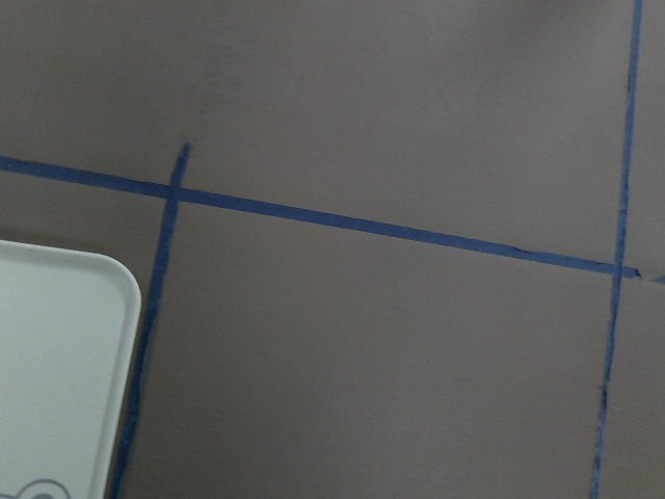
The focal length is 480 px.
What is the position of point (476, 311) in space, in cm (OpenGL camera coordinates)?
(12.3, -5.1, -41.5)

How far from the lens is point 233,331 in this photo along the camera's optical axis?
364 mm

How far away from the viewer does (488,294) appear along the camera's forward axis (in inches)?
16.47

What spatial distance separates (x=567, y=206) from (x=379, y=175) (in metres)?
0.184

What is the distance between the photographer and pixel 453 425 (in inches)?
15.90

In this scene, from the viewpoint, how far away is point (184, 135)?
362 millimetres

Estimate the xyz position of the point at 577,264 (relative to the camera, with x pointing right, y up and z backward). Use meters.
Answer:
(0.223, -0.011, -0.442)

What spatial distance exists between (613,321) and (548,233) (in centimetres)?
10.6

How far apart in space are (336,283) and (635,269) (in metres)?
0.295

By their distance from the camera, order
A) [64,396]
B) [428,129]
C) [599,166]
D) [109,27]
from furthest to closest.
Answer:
[599,166] > [428,129] > [109,27] > [64,396]

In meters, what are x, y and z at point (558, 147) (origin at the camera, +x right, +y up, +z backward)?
(0.208, 0.097, -0.445)

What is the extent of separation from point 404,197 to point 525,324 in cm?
15.7

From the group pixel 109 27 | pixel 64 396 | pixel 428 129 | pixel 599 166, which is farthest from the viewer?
pixel 599 166

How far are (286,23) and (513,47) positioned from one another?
8.19 inches

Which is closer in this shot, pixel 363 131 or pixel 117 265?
pixel 117 265

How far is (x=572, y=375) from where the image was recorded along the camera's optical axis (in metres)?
0.435

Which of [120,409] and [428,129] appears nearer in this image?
[120,409]

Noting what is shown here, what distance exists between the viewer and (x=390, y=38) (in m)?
0.408

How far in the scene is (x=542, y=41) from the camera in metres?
0.447

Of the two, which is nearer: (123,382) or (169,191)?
(123,382)

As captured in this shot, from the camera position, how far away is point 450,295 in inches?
16.12

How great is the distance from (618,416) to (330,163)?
351 mm

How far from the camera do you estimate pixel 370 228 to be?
39.5 cm
